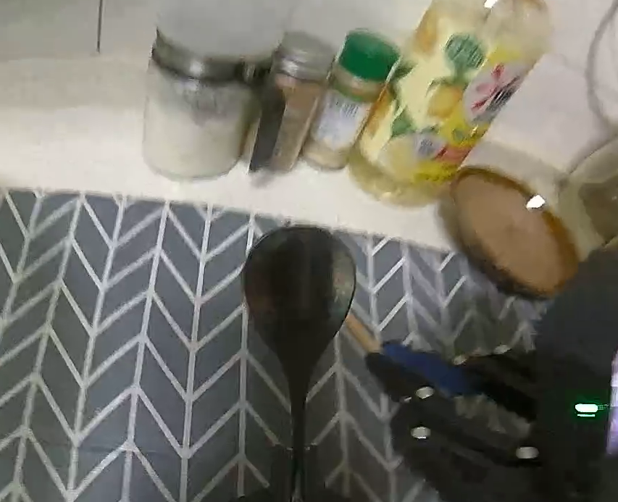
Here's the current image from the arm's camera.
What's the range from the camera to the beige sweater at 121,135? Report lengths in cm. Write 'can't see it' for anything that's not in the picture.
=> can't see it
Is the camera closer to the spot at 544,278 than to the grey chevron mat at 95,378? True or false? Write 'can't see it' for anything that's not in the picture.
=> False
